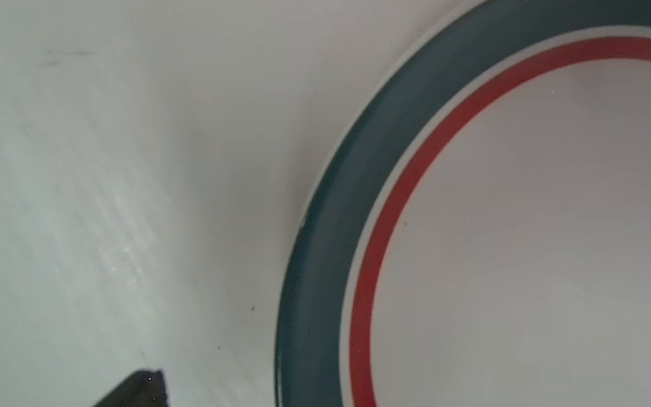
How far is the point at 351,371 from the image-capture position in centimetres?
14.0

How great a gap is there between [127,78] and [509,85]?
0.086 metres

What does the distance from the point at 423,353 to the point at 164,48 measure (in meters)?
0.091

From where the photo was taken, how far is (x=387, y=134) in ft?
0.411

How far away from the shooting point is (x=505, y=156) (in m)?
0.128

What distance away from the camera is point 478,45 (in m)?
0.121

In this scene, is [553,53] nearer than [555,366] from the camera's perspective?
Yes

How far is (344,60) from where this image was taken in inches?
4.81

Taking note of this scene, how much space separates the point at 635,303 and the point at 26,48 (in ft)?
0.510

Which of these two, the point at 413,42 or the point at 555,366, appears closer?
the point at 413,42

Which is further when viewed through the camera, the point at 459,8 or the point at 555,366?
the point at 555,366

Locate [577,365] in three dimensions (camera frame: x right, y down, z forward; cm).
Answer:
(6.8, 4.0, 14.2)

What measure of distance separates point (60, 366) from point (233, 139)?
5.9 centimetres

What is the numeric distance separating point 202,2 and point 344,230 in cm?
5.8

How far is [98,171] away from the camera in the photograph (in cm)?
12.8

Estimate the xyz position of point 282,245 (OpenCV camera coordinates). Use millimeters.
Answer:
(-9, 8, 133)

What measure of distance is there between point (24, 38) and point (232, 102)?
0.042 m

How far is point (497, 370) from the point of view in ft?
0.465

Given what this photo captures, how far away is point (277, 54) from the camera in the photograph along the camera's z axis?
121 mm

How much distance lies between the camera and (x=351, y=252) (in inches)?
5.22

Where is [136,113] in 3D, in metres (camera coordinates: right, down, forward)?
(-0.039, -0.019, 0.124)
